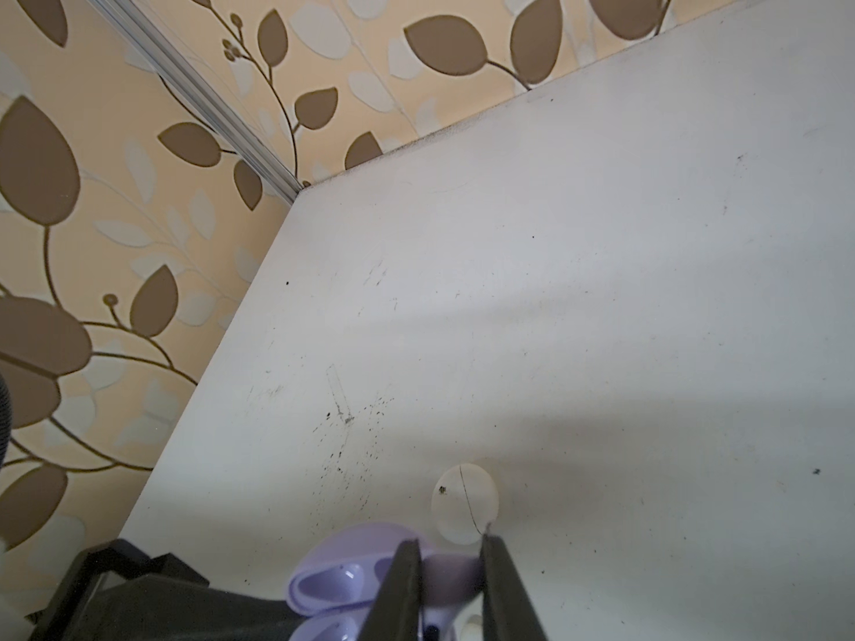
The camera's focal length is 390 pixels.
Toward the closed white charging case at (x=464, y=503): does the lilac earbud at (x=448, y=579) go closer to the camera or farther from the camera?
farther
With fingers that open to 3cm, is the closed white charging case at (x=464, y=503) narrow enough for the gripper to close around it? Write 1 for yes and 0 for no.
0
